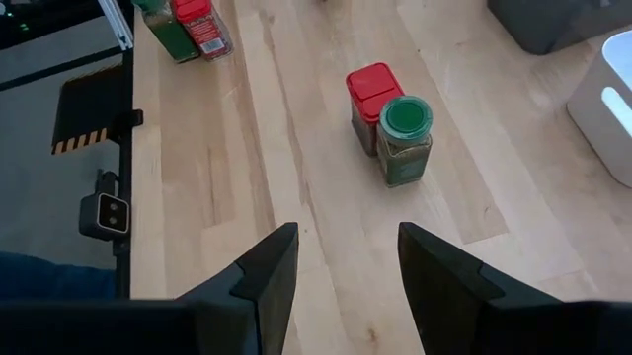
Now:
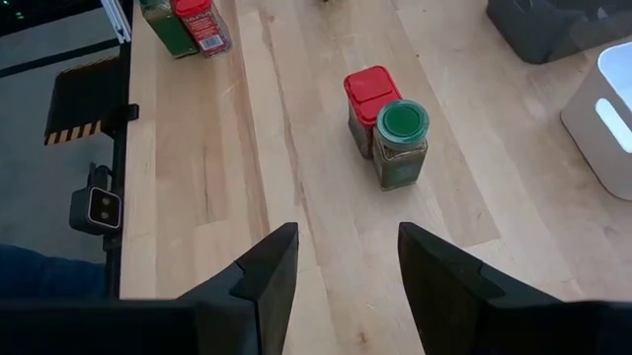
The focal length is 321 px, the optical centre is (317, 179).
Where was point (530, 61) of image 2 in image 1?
[533, 52]
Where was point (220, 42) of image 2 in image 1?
[221, 45]
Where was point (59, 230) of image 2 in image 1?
[69, 237]
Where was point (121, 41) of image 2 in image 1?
[124, 49]
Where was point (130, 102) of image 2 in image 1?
[134, 107]
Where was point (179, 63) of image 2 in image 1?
[181, 68]
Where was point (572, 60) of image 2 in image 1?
[575, 49]
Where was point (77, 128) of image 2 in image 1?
[83, 136]
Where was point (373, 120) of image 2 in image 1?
[376, 117]
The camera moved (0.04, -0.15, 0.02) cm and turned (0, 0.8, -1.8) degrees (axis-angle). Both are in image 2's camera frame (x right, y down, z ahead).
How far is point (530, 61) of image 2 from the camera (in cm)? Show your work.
Same point in image 1: (533, 52)
Lens distortion: small
Corrected for the turn = (533, 52) rotated by (0, -0.8, 1.8) degrees = (530, 60)
Disparity in y = 60 − 61 = -1 px, too small to triangulate
Estimated depth ≈ 39.8 cm
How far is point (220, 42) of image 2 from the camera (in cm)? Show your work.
Same point in image 1: (221, 45)
Lens distortion: small
Corrected for the turn = (221, 45) rotated by (0, -0.8, 1.8) degrees = (220, 41)
Disparity in y = 41 − 42 = -1 px, too small to triangulate
Estimated depth ≈ 46.9 cm
